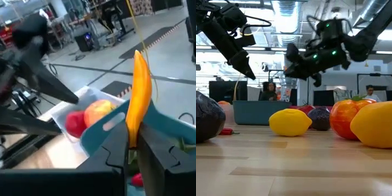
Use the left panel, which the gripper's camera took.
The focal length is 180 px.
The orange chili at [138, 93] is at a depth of 4.0in.
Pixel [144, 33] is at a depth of 162.9in.
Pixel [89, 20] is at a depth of 169.1in.
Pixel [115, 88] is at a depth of 98.7in.
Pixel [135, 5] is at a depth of 209.0in.
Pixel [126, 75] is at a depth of 107.9in.
